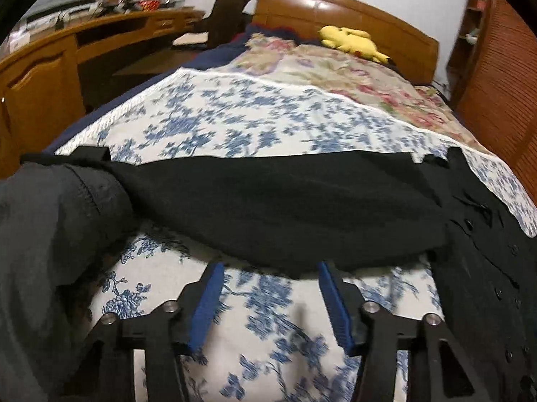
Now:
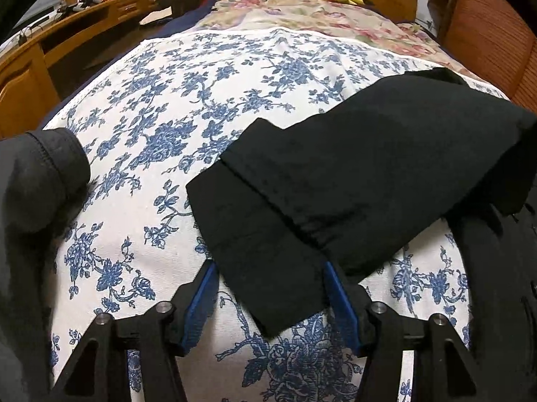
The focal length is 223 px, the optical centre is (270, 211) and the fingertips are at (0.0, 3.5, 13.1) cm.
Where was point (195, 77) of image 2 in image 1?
[239, 138]
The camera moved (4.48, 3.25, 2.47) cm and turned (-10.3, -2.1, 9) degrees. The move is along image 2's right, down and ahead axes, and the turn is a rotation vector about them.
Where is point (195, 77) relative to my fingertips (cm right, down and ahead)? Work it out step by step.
In image 1: (239, 138)
Lens distortion: too large to triangulate
Estimated depth ~ 23.7 cm
Right of the camera ~ -9.7 cm
Down from the camera ~ -17.3 cm
Offset = (right, down, depth) - fingertips = (-9.7, -17.3, 23.7) - (0.0, 3.5, 13.1) = (-9.7, -20.8, 10.6) cm
Between the fingers? no
